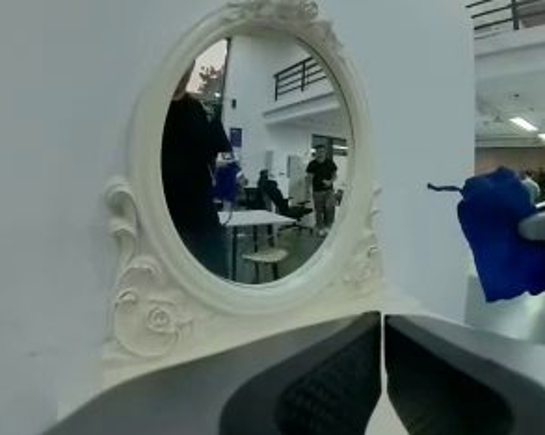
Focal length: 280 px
> Looking at this photo, is the spot at pixel x=168, y=203 or the spot at pixel x=224, y=341 farther from where the picture was taken?
It's the spot at pixel x=224, y=341.
> Between the spot at pixel x=231, y=220 and the spot at pixel x=131, y=28, which is nearer the lens?
The spot at pixel x=131, y=28 is closer to the camera.
> depth from camera for the spot at pixel x=391, y=183
I need it in cm. Round it.
It's about 77 cm away.
